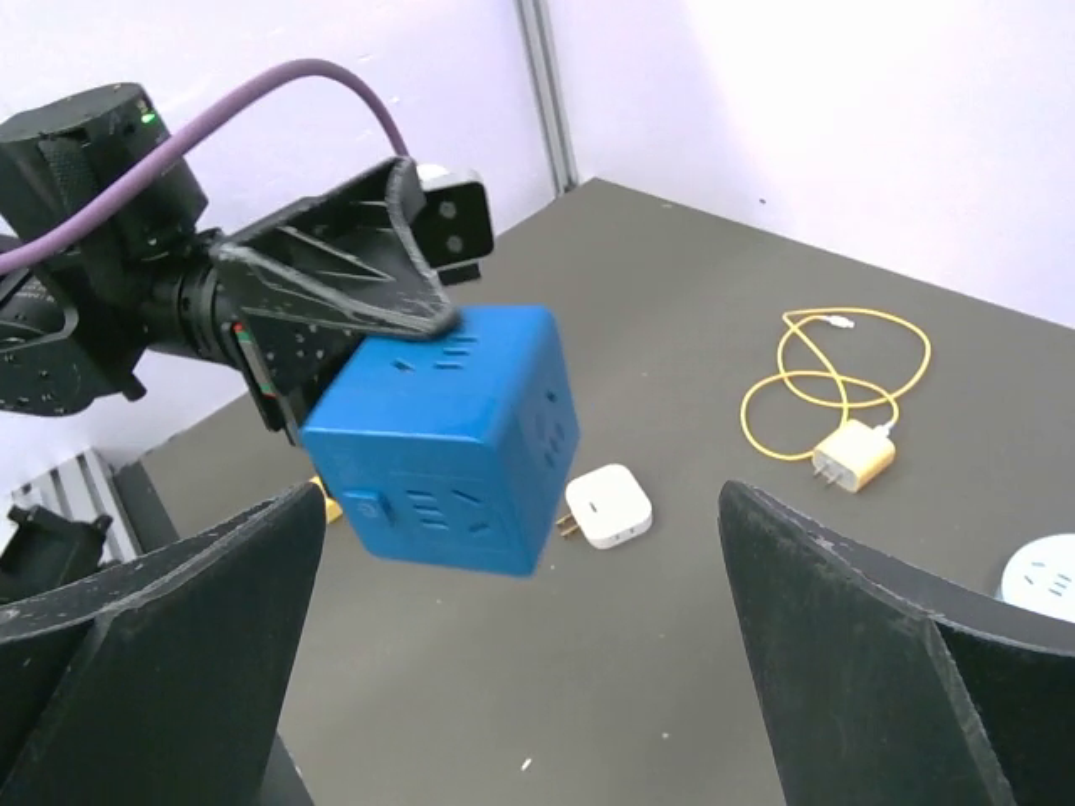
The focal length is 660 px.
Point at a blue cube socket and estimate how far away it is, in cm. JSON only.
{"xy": [442, 444], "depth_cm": 16.6}
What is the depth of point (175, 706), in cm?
8.7
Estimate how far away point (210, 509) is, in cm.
64.1
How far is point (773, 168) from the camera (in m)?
0.723
